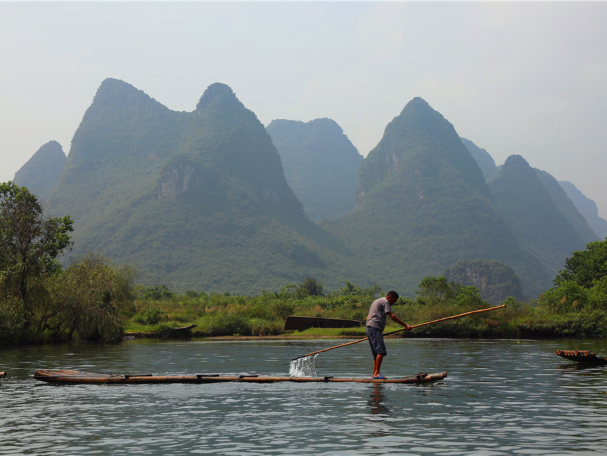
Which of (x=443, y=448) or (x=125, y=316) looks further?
(x=125, y=316)

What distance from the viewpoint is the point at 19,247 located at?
45.2m

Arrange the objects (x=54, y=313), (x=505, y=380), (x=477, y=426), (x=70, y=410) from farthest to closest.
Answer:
(x=54, y=313), (x=505, y=380), (x=70, y=410), (x=477, y=426)

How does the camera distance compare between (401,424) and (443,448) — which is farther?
(401,424)

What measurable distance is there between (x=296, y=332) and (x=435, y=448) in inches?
1772

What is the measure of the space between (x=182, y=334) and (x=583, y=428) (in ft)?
145

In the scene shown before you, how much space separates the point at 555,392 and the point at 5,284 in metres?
34.9

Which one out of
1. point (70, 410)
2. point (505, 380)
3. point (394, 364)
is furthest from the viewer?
point (394, 364)

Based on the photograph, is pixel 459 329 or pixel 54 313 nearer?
pixel 54 313

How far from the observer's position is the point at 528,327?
50979mm

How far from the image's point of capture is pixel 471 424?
13.5 m

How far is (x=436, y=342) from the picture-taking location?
45.4 metres

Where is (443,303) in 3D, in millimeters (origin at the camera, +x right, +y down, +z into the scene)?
(12350, 6677, 58308)

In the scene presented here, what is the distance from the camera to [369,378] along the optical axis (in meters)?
20.2

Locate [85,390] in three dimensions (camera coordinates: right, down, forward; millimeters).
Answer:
(-6393, 4764, 19627)

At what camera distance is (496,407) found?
15716mm

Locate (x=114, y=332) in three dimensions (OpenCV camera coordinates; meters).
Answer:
(-12.82, 7.10, 45.44)

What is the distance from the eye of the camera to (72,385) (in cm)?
2096

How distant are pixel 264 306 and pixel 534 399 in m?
45.4

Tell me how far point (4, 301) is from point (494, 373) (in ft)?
96.8

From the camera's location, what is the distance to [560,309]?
53746mm

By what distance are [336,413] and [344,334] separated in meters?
37.8

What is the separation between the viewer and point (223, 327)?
55407 millimetres
